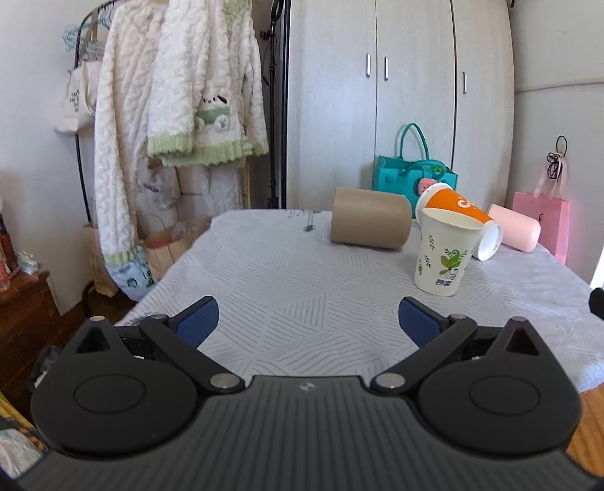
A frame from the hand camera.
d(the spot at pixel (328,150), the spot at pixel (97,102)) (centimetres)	84.0
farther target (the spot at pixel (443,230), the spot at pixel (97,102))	spot at pixel (97,102)
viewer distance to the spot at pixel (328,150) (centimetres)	104.9
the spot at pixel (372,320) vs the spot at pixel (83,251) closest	spot at pixel (372,320)
